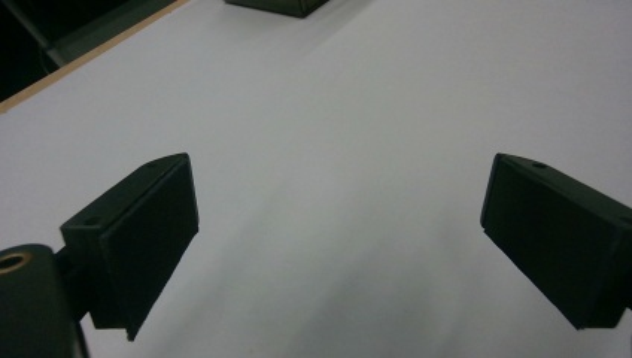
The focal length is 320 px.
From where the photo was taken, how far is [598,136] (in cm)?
14.8

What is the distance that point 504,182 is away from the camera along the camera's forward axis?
8.5 centimetres

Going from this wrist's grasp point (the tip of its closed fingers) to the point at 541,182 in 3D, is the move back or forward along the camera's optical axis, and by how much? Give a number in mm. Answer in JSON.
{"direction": "back", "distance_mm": 38}

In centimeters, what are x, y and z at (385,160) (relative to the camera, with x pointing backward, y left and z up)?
(-16.7, -3.6, 1.0)

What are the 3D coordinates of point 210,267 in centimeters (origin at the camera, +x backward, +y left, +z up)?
(-15.0, 4.9, -4.1)

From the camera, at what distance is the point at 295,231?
152 millimetres

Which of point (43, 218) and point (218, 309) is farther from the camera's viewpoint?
point (43, 218)

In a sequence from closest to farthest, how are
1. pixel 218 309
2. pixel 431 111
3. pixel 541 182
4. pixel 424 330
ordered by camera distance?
pixel 541 182
pixel 424 330
pixel 218 309
pixel 431 111

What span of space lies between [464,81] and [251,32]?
0.673ft

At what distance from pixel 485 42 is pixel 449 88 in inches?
2.11

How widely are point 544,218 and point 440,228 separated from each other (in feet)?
0.212

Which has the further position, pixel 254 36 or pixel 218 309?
pixel 254 36

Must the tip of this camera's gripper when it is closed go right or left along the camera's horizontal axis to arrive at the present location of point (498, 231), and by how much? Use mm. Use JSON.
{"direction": "right", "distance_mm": 40}

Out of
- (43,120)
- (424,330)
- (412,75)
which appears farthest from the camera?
(43,120)

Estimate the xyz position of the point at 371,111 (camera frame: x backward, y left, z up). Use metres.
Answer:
(-0.195, -0.033, 0.041)

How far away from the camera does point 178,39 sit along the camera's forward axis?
0.334 meters

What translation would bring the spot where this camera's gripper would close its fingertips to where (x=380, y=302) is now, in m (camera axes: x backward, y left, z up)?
(-0.011, -0.015, -0.045)

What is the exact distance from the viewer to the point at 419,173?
0.157 meters

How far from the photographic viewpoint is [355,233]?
0.144 metres

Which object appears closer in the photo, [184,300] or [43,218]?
[184,300]

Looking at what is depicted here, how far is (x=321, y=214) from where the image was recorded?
0.155m

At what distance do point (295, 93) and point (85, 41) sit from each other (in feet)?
5.241

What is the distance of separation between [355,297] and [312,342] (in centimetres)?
2.3

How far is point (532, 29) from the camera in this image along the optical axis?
8.31 inches

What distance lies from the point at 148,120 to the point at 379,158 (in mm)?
182

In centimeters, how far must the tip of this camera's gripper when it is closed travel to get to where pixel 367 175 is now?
5.5

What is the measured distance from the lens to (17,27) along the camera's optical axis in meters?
1.191
